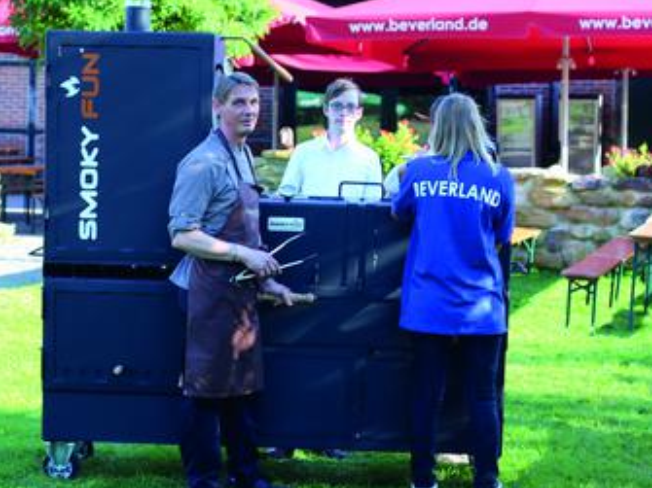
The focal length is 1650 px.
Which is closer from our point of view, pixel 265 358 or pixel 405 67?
pixel 265 358

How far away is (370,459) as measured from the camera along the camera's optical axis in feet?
24.7

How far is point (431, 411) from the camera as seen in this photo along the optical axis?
21.3 ft

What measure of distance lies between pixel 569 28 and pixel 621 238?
5.86 feet

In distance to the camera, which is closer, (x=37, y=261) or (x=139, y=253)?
(x=139, y=253)

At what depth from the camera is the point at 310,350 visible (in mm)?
6658

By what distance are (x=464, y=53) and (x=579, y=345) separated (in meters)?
6.85

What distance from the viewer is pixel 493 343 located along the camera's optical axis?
21.1 feet

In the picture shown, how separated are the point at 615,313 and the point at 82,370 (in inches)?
264

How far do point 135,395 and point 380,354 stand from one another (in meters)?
1.02

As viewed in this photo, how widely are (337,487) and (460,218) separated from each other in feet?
4.45

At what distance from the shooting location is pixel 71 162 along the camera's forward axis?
6586 millimetres

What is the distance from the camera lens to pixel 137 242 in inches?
261

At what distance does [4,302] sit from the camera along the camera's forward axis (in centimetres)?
1248

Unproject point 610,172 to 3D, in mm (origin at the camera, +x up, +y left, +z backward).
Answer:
(656, -2581, -15174)

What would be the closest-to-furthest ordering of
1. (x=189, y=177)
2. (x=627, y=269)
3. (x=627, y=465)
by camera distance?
1. (x=189, y=177)
2. (x=627, y=465)
3. (x=627, y=269)

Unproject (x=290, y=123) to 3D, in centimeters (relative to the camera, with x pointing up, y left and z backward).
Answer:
(178, 52, -2434)

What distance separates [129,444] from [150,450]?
0.44 m

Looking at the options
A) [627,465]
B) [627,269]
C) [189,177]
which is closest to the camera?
[189,177]

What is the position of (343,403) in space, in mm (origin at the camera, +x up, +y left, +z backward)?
(-642, -70, -6667)

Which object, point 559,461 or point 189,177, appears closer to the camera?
point 189,177

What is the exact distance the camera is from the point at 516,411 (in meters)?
8.71

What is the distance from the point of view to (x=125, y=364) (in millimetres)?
6729
